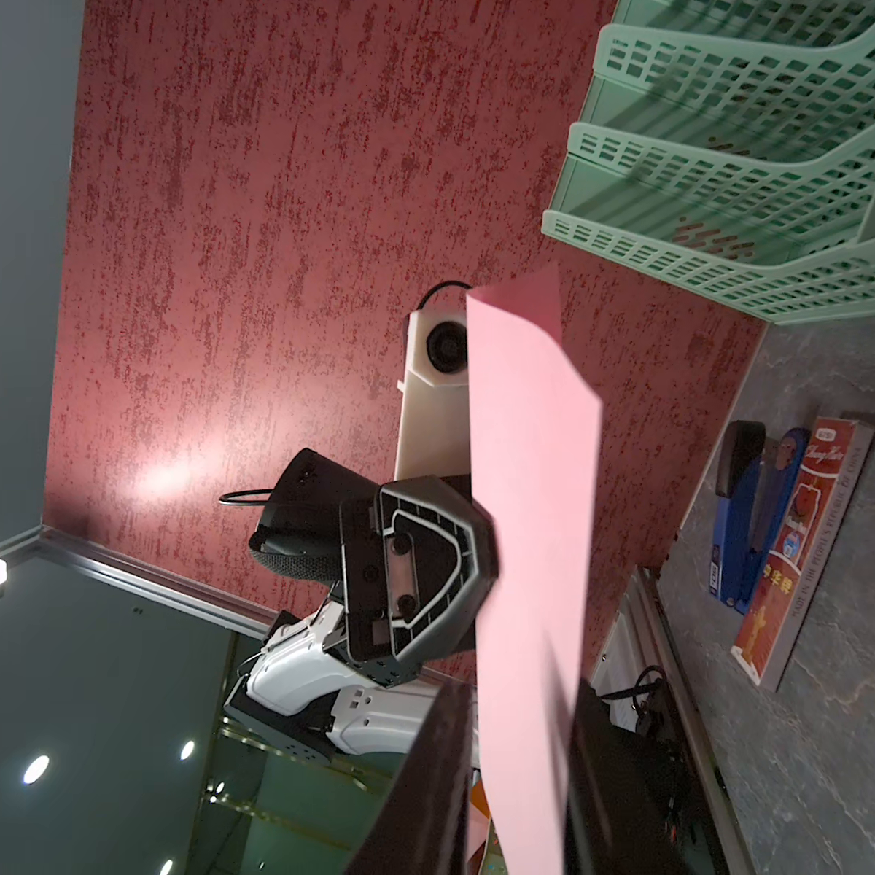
### Turning the photo 90 degrees so its right edge becomes the bottom, would the blue stapler be above or below the gripper?
below

### Turned upside down, would this picture show the blue stapler on the gripper's left?
yes

